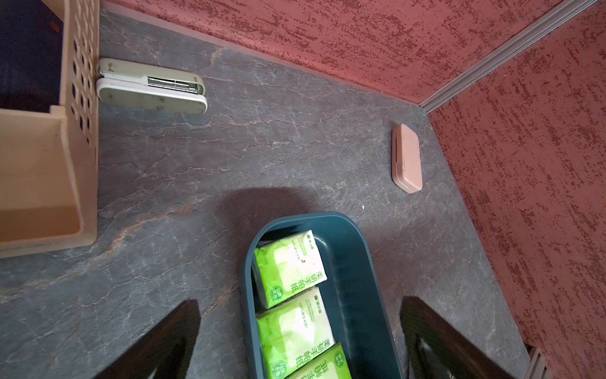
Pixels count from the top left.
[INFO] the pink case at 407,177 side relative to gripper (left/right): Right.
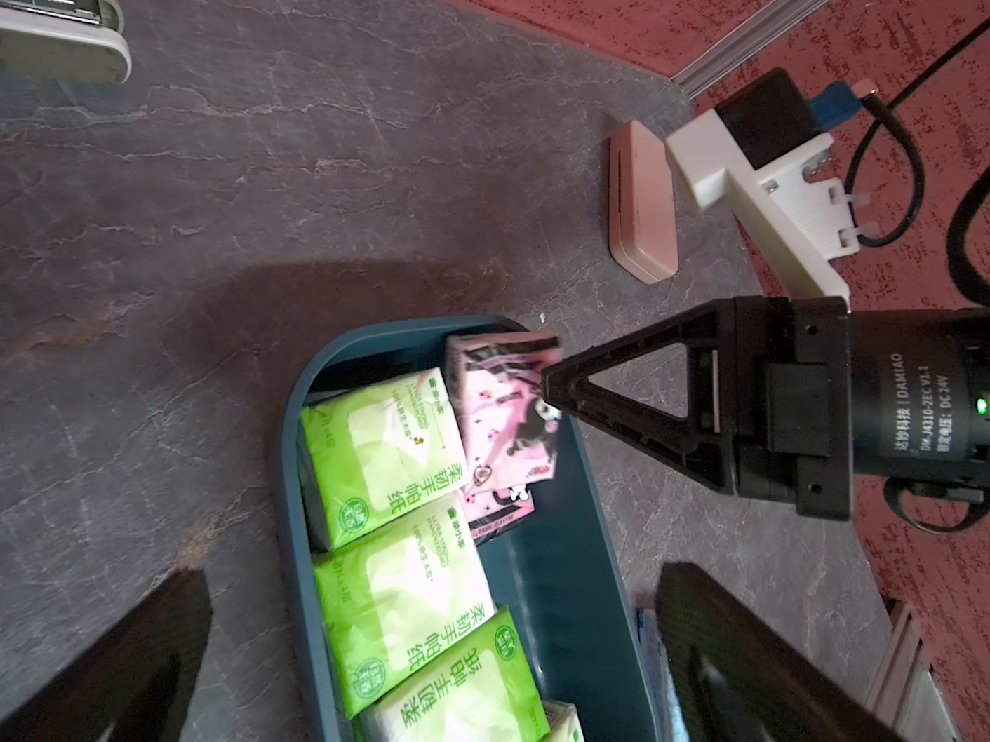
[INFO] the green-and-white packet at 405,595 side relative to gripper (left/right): Left.
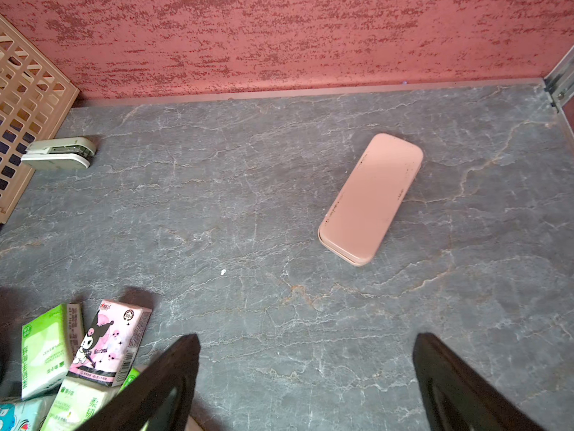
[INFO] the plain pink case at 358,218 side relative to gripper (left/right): Right.
